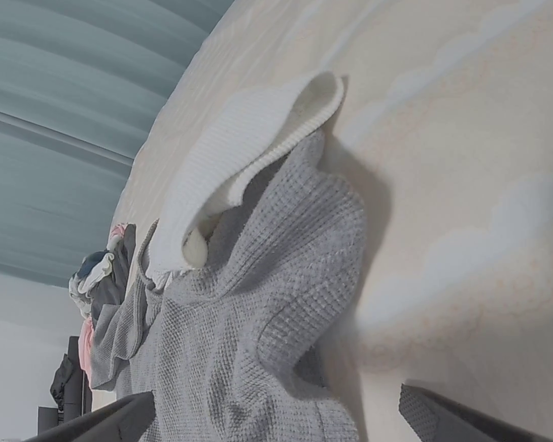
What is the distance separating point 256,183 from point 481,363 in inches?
4.56

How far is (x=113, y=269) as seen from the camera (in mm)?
535

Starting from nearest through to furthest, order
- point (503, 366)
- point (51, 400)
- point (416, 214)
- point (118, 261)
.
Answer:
point (503, 366), point (416, 214), point (118, 261), point (51, 400)

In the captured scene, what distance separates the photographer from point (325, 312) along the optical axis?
0.096m

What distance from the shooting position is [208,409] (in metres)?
0.136

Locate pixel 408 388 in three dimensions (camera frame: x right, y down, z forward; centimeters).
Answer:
(4.5, 5.5, 7.1)

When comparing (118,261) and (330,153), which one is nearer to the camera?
(330,153)

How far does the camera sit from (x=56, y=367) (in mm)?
1727

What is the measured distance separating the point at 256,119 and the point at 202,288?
95 mm

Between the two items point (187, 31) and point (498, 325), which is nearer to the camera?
point (498, 325)

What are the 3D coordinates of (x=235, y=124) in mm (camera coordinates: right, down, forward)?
(-21, -51, 135)

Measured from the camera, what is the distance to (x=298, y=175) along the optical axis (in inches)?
3.83

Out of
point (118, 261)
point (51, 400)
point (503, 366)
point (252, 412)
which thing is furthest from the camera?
point (51, 400)

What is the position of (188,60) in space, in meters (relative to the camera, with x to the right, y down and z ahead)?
(-0.418, -0.795, 1.163)

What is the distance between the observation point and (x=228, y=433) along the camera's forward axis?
11.3 cm

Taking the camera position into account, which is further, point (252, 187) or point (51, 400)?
point (51, 400)

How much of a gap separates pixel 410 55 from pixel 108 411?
0.191 metres

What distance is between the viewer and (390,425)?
71 millimetres

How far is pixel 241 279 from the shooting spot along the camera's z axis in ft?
0.414

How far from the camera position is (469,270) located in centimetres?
7.1

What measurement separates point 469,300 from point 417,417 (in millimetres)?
41

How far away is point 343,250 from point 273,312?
0.119ft

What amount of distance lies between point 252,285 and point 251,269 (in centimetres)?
2.0
